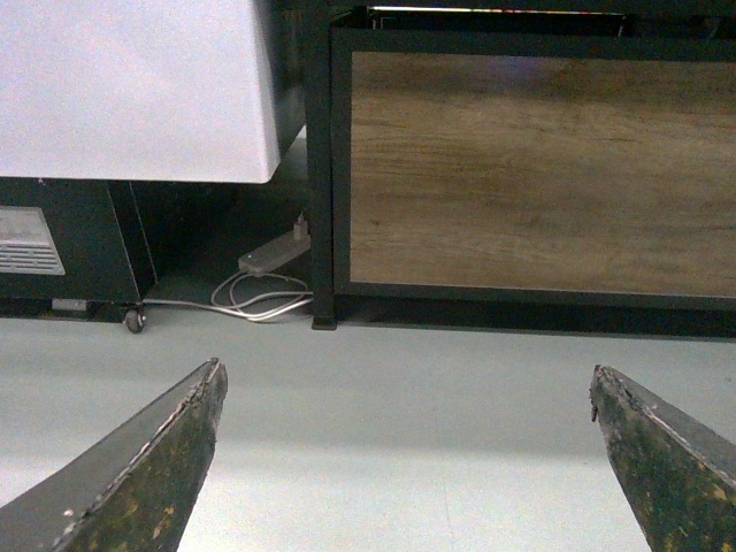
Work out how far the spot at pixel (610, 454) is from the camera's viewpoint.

3.6 inches or so.

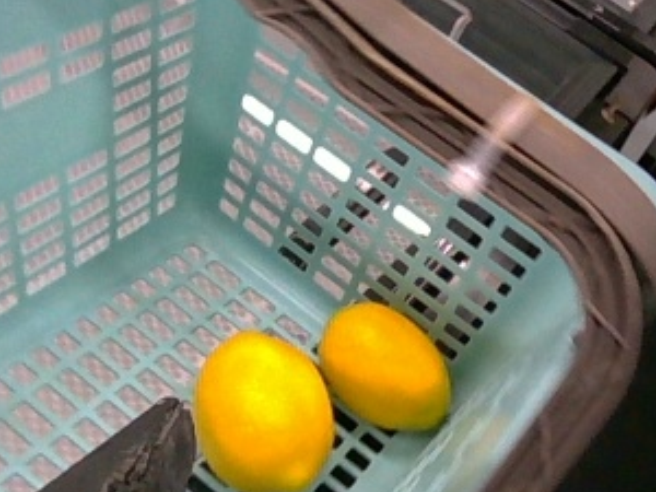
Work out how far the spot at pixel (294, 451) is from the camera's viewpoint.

17.3 inches or so.

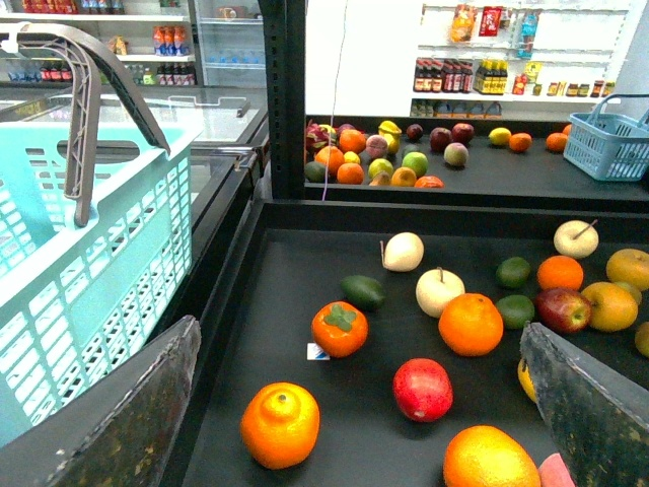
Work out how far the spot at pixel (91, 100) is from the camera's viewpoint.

11.2 inches or so.

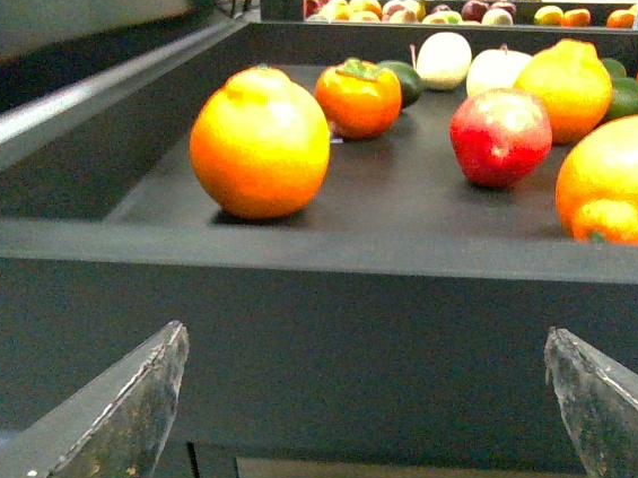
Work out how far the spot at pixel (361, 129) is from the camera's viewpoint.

17.3 inches or so.

